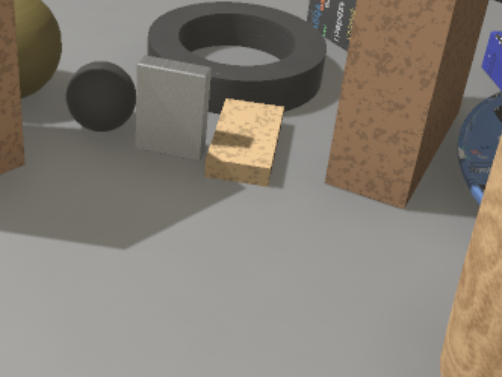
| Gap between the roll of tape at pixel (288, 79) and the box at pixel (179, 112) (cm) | 4.3 cm |
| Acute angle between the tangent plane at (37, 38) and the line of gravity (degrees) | 25° |
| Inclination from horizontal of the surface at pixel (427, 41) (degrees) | 90° |
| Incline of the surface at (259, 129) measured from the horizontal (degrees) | 0° |
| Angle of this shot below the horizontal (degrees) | 35° |
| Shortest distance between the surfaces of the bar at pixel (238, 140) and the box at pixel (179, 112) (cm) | 0.4 cm |
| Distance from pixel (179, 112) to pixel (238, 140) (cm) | 3.7 cm |
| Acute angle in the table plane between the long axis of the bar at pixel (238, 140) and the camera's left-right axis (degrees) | 82° |
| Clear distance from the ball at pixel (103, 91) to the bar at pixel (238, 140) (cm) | 4.7 cm |
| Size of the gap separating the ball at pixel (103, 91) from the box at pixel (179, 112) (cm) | 0.6 cm |
